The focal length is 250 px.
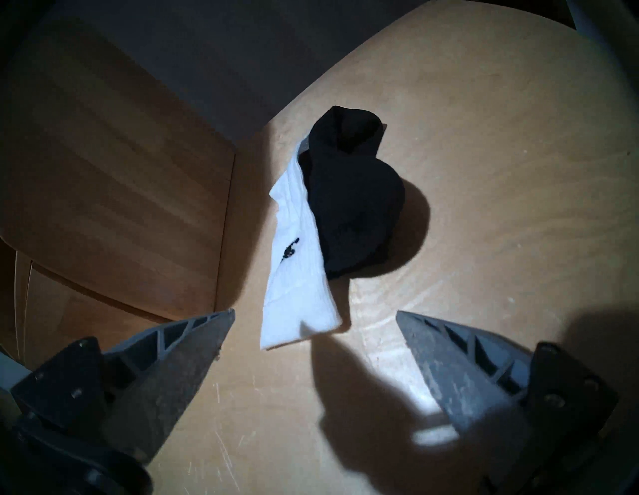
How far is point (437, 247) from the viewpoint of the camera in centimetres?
12.7

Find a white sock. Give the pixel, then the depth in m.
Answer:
(298, 276), 0.164 m

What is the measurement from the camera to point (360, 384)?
117mm

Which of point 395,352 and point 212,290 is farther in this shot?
point 212,290

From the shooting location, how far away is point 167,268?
21.3 cm

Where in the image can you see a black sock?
(353, 206)

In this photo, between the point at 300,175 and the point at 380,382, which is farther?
the point at 300,175

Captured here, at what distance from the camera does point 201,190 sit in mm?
310

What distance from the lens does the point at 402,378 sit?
0.107 metres

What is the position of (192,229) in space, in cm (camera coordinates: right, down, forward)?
(-13.8, -1.8, 26.3)

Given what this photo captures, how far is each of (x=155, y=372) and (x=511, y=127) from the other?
8.23 inches

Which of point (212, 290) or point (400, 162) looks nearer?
point (400, 162)

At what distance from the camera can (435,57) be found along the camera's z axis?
8.28 inches

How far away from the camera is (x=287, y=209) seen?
0.713 ft

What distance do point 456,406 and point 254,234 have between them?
0.749 feet

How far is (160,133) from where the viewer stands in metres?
0.297

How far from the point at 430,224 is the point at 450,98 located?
0.116 meters

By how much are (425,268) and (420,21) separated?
356 millimetres

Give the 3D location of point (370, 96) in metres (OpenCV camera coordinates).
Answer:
(0.058, -0.158, 0.246)
